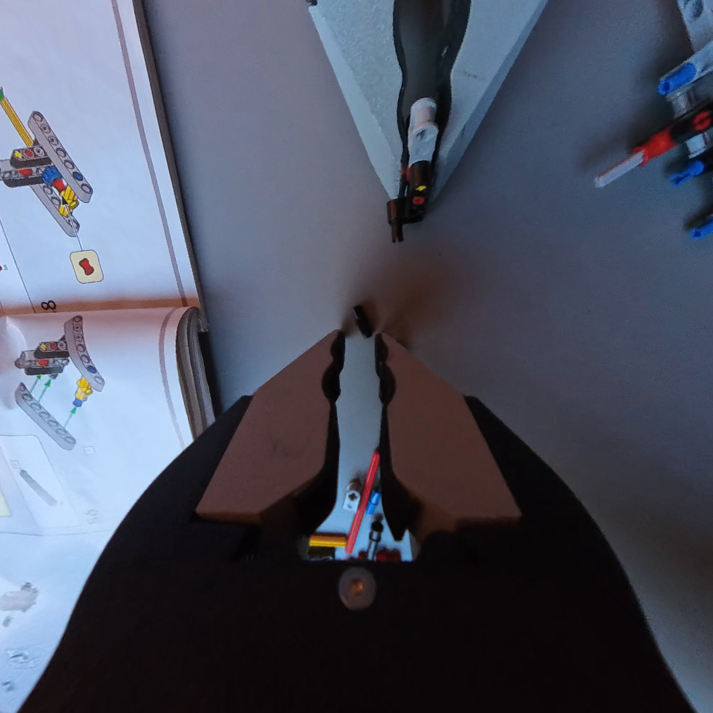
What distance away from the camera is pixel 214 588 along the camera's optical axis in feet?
0.16

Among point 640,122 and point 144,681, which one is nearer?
point 144,681

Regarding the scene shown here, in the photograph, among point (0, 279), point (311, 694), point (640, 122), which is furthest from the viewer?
point (0, 279)

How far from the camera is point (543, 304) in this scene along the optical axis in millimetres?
147

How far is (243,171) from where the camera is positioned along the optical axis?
0.472 ft

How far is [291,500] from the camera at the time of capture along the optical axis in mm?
66

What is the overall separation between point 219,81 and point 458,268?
0.421 feet

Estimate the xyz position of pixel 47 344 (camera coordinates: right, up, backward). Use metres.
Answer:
(-0.135, 0.005, -0.143)

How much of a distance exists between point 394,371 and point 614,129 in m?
0.14

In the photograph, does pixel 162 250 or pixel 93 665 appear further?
pixel 162 250

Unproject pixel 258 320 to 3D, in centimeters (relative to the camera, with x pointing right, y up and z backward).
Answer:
(-4.7, 1.7, -15.7)

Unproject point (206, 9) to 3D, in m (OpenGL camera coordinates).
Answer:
(-0.060, 0.139, -0.133)

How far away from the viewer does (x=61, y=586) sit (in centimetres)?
18.2

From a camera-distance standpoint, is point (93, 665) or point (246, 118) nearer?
point (93, 665)

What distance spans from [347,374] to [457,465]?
0.302ft

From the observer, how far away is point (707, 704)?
0.598 ft

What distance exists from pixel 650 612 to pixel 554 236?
8.49 inches

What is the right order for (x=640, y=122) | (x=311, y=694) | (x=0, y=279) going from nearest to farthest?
1. (x=311, y=694)
2. (x=640, y=122)
3. (x=0, y=279)

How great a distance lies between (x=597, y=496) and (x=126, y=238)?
0.26 metres

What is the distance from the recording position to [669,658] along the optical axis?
0.18 metres

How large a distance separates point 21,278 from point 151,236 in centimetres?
6.8

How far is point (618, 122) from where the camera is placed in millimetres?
131

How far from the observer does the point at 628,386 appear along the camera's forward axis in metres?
0.15
